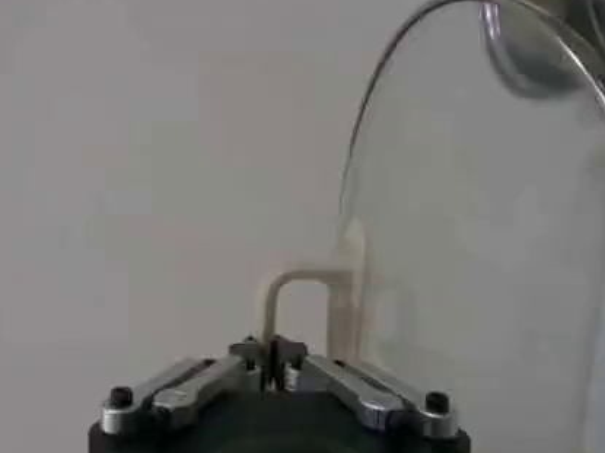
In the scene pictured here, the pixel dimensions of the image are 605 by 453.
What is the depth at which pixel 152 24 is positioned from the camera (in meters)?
0.498

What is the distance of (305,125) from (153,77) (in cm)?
17.5

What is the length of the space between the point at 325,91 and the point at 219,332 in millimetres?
305

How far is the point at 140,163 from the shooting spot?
1.731 ft

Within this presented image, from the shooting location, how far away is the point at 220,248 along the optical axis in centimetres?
55.3

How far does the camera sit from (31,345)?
55.2 centimetres

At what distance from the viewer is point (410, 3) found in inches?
20.24

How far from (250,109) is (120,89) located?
0.145m

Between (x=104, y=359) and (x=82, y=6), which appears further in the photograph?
(x=104, y=359)

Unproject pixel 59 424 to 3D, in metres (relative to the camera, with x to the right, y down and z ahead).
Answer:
(-0.309, 0.253, 0.575)

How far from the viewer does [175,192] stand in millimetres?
538

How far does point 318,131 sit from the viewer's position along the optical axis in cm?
53.4

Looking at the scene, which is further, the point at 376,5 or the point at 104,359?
the point at 104,359

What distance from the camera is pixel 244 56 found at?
1.686 ft

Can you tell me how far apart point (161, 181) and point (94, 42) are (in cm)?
16.5

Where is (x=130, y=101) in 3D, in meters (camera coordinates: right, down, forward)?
(-0.190, -0.139, 0.512)

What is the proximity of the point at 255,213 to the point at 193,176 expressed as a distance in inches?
3.24

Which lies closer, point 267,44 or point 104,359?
point 267,44

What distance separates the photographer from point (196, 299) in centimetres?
56.2

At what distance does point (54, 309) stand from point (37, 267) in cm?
5.6

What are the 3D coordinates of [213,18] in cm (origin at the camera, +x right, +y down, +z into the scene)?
(-9.5, -22.2, 50.3)
